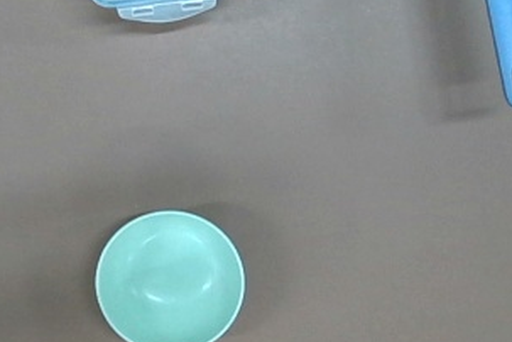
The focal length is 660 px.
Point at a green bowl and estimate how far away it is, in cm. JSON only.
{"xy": [171, 275], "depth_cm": 63.4}
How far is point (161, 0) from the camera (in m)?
0.536
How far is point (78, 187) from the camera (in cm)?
63.0
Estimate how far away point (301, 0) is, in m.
0.605
